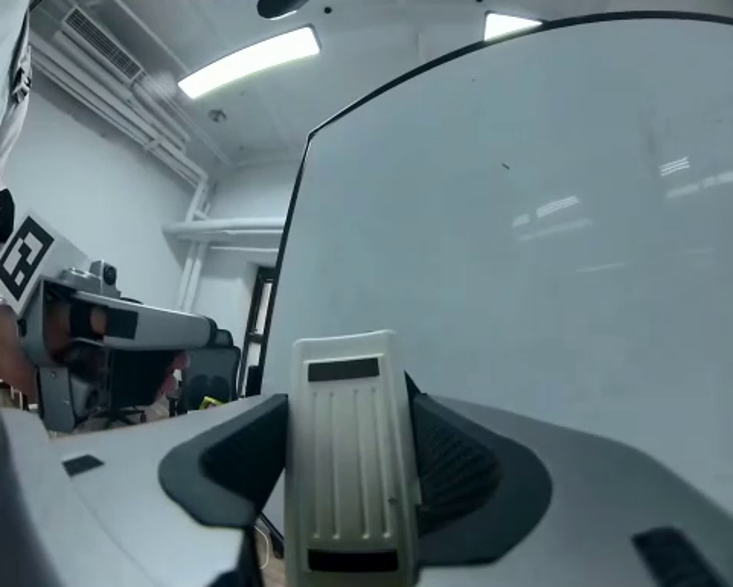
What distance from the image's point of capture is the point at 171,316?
0.429 feet

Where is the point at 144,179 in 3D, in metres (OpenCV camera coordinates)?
(-2.549, -1.322, 1.818)

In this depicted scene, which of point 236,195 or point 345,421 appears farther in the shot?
point 236,195

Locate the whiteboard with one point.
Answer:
(590, 205)

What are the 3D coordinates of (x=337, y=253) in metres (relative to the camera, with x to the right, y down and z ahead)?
(-0.044, -0.061, 0.351)

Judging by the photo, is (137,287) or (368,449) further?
(137,287)

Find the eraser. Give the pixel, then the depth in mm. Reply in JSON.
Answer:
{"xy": [349, 476], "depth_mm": 73}

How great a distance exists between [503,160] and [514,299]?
0.494ft

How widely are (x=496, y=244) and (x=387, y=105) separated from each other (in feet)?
1.081

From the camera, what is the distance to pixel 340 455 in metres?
0.077

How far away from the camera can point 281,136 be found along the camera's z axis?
234.6cm

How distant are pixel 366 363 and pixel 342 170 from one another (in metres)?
0.390

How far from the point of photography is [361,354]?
0.095 metres

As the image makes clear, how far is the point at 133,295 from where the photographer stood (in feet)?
6.354

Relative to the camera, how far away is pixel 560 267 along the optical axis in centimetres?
17.0

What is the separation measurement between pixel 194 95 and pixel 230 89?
63.3 centimetres

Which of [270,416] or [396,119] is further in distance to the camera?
[396,119]

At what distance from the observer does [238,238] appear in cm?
229.1

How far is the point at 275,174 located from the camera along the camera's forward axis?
100.01 inches
